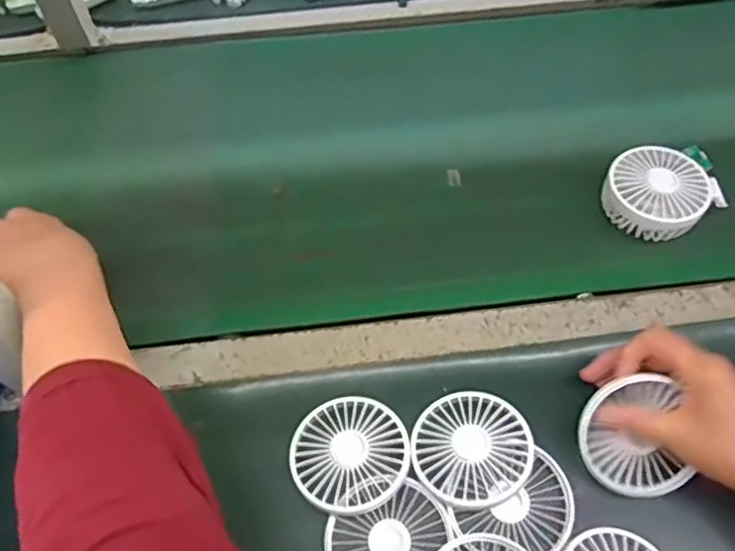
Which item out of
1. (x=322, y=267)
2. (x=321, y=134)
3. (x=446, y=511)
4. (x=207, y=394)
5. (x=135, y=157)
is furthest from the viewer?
(x=321, y=134)

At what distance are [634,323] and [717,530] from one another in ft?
0.538

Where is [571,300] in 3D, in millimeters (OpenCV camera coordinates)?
(179, 22, 533)

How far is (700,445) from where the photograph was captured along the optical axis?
16.02 inches

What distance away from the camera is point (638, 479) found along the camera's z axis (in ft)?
1.487

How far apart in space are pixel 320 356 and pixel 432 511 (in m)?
0.151

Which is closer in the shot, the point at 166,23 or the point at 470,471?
the point at 470,471

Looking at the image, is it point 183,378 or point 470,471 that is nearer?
point 470,471

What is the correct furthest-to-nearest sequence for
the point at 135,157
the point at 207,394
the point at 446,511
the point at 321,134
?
the point at 321,134
the point at 135,157
the point at 207,394
the point at 446,511

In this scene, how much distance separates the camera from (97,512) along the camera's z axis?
0.268 m

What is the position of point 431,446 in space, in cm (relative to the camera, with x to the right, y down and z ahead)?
(4.8, 13.0, 46.1)

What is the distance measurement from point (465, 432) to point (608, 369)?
0.118m

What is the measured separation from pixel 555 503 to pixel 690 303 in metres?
0.215

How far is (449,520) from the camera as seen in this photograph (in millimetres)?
438

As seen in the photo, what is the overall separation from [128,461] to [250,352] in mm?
231

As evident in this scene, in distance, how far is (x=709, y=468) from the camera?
1.337ft

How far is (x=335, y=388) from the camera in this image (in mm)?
494

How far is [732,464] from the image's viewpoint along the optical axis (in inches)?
15.76

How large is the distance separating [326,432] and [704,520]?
11.44 inches

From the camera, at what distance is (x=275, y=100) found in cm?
74.3

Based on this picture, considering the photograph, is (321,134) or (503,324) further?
(321,134)

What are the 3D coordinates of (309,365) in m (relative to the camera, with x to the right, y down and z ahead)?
(-0.048, 0.076, 0.510)

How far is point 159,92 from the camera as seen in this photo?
70.9cm
